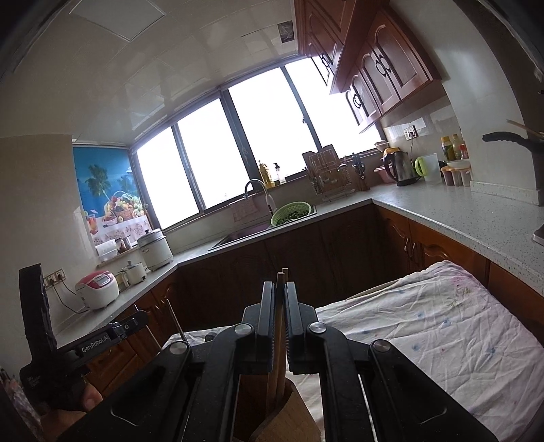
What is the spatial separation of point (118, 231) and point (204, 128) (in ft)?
4.54

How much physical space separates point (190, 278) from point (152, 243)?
0.45m

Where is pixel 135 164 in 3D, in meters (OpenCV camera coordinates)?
(-1.736, -0.856, 2.053)

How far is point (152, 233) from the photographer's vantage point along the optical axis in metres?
1.53

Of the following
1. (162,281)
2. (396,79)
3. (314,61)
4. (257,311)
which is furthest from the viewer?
(314,61)

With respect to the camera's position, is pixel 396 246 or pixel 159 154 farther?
pixel 159 154

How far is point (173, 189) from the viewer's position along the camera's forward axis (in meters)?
2.13

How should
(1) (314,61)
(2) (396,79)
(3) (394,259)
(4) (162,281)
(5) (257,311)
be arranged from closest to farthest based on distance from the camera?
(5) (257,311), (2) (396,79), (3) (394,259), (4) (162,281), (1) (314,61)

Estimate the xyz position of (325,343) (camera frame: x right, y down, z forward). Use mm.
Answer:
(18, 41, 69)

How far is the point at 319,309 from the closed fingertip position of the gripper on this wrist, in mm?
354

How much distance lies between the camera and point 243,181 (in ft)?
6.61

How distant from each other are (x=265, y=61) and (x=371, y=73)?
4.027 ft

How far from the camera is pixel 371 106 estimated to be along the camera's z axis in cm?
111.5

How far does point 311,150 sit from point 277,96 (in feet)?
2.18

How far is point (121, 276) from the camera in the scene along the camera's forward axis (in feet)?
3.91

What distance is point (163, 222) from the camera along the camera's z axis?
224.6 cm

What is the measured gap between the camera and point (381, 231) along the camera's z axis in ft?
3.71

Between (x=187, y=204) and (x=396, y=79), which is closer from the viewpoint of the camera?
(x=396, y=79)

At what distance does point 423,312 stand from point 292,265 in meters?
1.05

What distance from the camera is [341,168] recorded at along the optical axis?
1482 millimetres

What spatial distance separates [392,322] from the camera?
310 millimetres

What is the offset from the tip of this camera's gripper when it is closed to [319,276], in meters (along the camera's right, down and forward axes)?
(0.277, 0.239, 1.188)

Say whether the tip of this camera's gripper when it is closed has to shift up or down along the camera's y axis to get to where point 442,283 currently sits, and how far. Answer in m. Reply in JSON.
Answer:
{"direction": "down", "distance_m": 0.066}

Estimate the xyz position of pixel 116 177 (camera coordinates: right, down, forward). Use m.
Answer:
(-1.748, -0.610, 1.733)

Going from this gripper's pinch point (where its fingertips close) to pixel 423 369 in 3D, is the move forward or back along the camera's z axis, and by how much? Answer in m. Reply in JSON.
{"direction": "forward", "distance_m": 0.060}

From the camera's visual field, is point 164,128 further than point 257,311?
Yes

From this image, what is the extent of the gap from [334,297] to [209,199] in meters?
1.56
